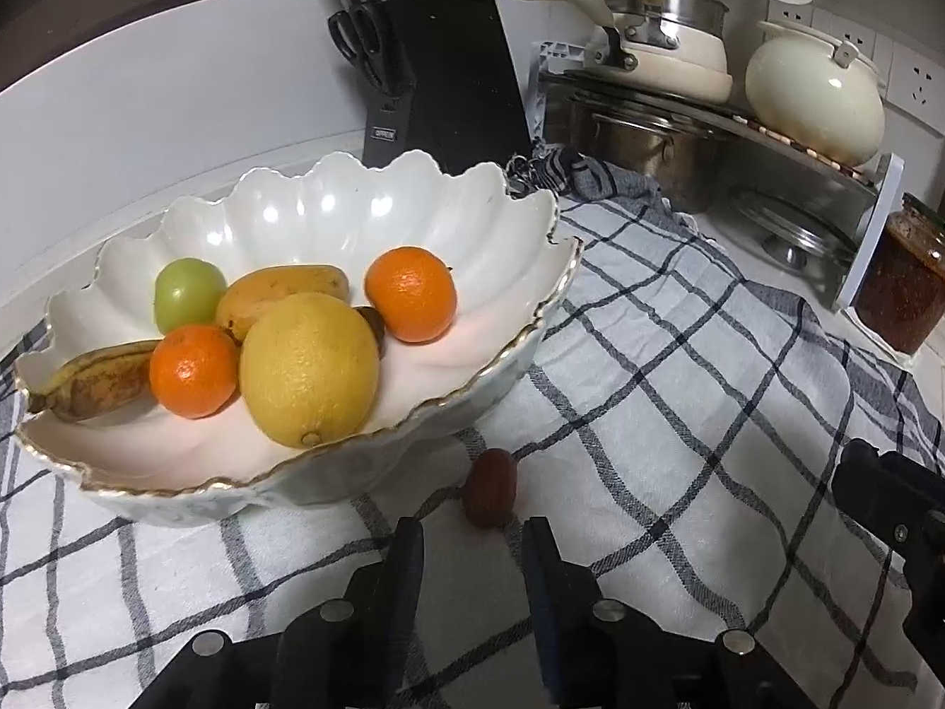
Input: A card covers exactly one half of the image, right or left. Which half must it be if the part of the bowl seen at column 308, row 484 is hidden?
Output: left
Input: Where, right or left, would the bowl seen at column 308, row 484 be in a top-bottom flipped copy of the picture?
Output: left
